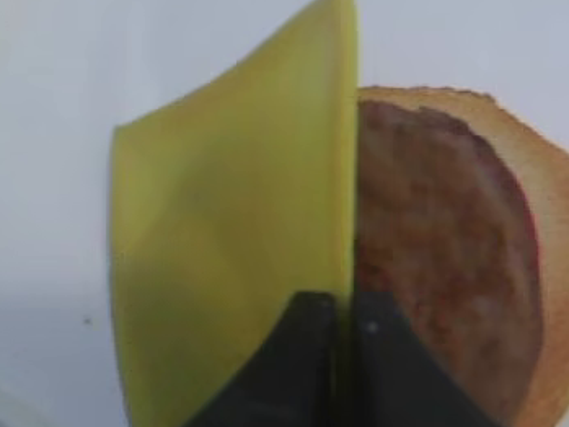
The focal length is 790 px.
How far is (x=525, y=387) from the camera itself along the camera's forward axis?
0.532ft

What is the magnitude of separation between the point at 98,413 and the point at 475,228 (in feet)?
0.393

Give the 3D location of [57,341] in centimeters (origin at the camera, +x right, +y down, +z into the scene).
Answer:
(-6.2, 3.5, 22.9)

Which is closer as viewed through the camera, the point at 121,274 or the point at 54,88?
the point at 121,274

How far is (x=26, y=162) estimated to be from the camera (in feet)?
0.785

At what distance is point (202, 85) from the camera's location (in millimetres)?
224

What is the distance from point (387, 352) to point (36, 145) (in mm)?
170

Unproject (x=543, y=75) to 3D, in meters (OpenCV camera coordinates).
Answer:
(0.067, -0.036, 0.202)

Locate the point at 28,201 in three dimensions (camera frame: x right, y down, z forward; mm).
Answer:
(-74, -4, 237)

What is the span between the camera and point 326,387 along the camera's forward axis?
0.338 feet

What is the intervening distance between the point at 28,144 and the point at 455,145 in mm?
135

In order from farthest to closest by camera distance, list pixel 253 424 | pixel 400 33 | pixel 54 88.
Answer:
pixel 54 88
pixel 400 33
pixel 253 424

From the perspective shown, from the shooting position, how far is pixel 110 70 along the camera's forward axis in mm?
236

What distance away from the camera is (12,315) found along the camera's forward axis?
0.233 meters

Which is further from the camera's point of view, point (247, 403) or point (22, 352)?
point (22, 352)

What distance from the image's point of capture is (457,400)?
8.5 cm

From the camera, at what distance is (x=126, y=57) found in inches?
9.26

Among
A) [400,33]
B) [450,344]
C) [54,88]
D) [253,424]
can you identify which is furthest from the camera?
[54,88]

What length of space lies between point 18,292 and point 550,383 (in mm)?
147

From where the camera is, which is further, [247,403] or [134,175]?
[134,175]

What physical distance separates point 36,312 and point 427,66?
0.129 m

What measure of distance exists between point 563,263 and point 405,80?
67 millimetres

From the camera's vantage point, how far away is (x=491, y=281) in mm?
158
